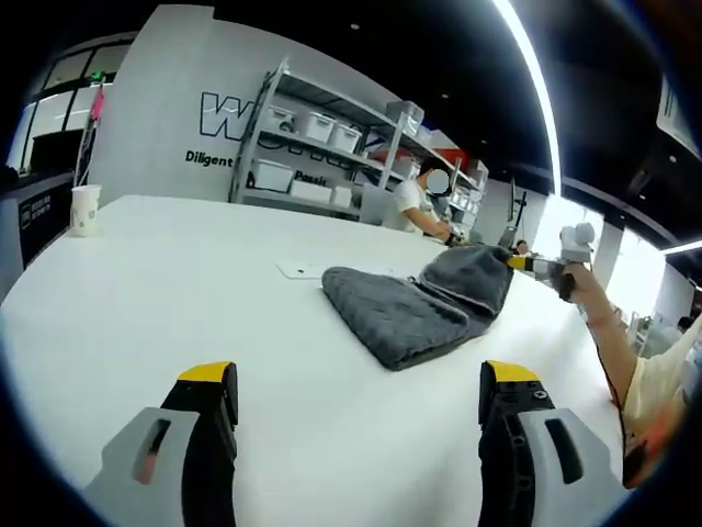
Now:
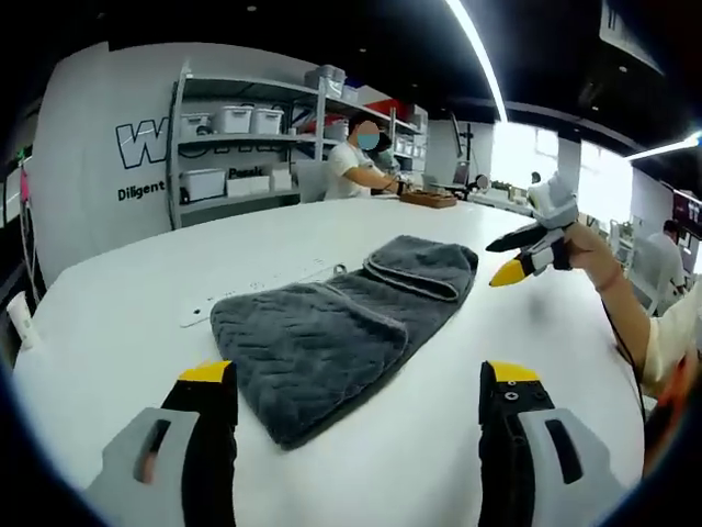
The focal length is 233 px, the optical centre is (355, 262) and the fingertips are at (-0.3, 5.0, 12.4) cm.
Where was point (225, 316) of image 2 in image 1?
[342, 277]
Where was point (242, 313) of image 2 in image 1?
[353, 279]
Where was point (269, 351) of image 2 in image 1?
[380, 306]
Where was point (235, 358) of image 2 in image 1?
[351, 306]
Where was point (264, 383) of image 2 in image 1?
[380, 324]
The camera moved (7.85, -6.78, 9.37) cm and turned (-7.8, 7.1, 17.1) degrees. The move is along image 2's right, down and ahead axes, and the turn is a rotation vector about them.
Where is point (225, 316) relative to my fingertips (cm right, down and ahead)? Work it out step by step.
Same point in image 1: (342, 277)
Lens distortion: too large to triangulate
Estimated depth ~ 20.8 cm
Right of the camera ~ -13.4 cm
Down from the camera ~ 5.5 cm
From the fingertips = (right, down, depth) - fingertips = (-13.4, 5.5, 20.8) - (-0.3, 5.0, 12.4) = (-13.1, 0.5, 8.4) cm
Is that point where the fingertips would close? no
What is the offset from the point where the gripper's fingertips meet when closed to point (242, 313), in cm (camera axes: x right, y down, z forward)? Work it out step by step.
Same point in image 1: (353, 279)
Lens distortion: too large to triangulate
Estimated depth ~ 21.9 cm
Right of the camera ~ -11.8 cm
Down from the camera ~ 5.3 cm
From the fingertips = (right, down, depth) - fingertips = (-11.8, 5.3, 21.9) - (-0.3, 5.0, 12.4) = (-11.5, 0.3, 9.5) cm
Is that point where the fingertips would close? no
